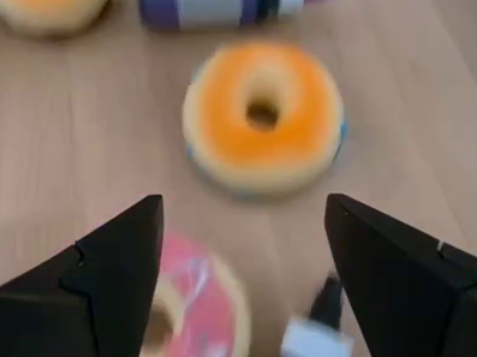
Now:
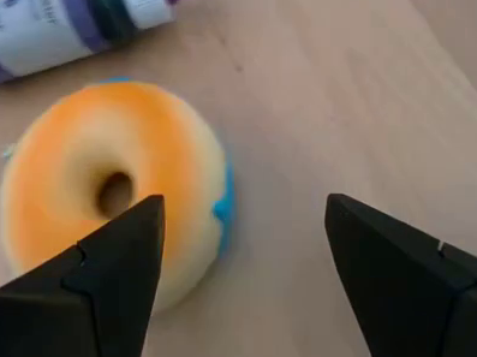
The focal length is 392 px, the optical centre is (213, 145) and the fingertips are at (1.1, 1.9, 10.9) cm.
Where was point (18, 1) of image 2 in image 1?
out of view
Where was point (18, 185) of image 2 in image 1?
[207, 96]
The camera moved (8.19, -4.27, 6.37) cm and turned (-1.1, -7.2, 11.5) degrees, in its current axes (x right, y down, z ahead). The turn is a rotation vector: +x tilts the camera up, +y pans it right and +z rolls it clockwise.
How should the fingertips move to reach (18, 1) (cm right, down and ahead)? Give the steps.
Match in image 1: out of view, so can't triangulate
Estimated depth ~ 15.8 cm
Right of the camera = (x - centre x) * depth / focal length = (18 - 213) * 15.8 / 392 = -7.9 cm
Down from the camera = (y - centre y) * depth / focal length = (1 - 145) * 15.8 / 392 = -5.8 cm
Offset = (right, down, depth) - fingertips = (-7.9, -5.8, 15.8) - (1.1, 1.9, 10.9) = (-9.0, -7.7, 4.9) cm
Would the fingertips close on that exact spot? no
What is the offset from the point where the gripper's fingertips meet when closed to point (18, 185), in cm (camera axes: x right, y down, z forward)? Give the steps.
Match in image 1: (207, 96)
Lens distortion: small
Corrected for the turn = (207, 96) rotated by (1.1, 7.2, -11.5) degrees = (246, 85)
Shift in x = 246 - 18 = 228 px
Pixels from centre = 246 - 213 = 33 px
Depth = (focal length * move right - pixels from centre * move ahead) / shift = (392 * 8.19 - 33 * 6.37) / 228 = (3210.48 - 210.21) / 228 = 3000.27 / 228 = 13.2 cm
Right of the camera = (x - centre x) * depth / focal length = (18 - 213) * 13.2 / 392 = -6.6 cm
Down from the camera = (y - centre y) * depth / focal length = (185 - 145) * 13.2 / 392 = 1.3 cm
Offset = (right, down, depth) - fingertips = (-6.6, 1.3, 13.2) - (1.1, 1.9, 10.9) = (-7.7, -0.6, 2.3) cm
Would the fingertips close on that exact spot? no
